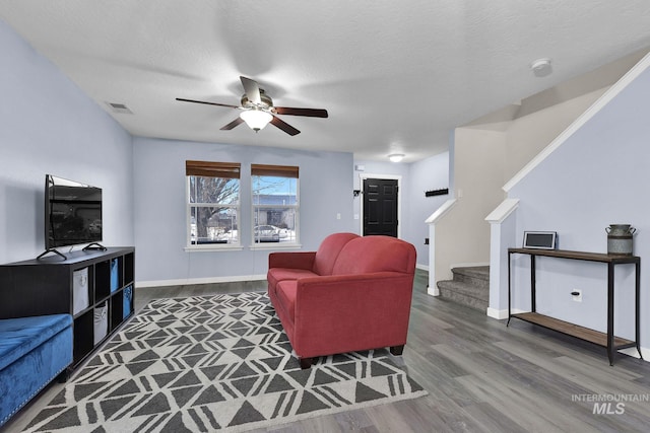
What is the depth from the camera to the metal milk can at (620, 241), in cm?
229.1
